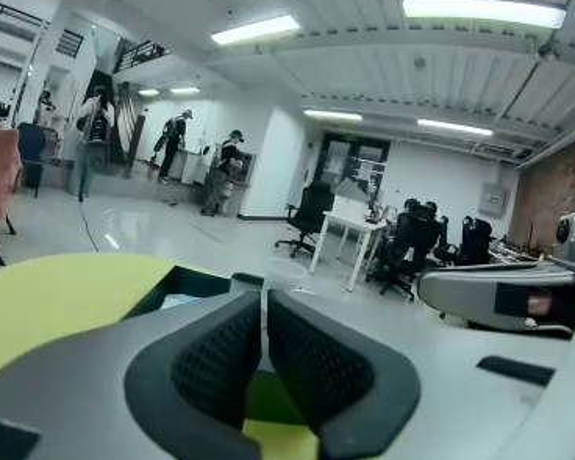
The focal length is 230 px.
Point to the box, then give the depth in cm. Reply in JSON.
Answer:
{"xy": [175, 285], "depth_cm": 46.6}

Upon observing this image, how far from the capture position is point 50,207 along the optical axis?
1938 millimetres

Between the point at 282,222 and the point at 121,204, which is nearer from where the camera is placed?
the point at 121,204

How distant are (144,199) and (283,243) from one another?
257.2 cm

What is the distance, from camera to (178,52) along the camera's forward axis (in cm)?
304.7

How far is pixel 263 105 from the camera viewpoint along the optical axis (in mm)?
4302

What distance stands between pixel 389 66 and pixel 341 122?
2.171 metres

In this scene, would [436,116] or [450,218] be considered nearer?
[436,116]

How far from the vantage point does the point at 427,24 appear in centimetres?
174.1

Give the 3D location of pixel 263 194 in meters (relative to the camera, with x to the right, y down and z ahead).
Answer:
(-0.504, -0.729, 4.919)

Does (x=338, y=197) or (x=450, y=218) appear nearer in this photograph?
(x=338, y=197)

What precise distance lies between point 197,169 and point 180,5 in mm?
3135

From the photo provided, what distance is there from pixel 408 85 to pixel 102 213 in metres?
4.816

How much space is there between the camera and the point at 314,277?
9.716ft

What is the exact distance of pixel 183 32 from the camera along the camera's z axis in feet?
9.095

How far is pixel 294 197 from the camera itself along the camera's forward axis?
18.272ft

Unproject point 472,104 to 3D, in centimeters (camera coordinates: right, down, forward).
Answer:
(309.6, -186.1, 303.9)

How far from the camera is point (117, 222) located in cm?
241.9
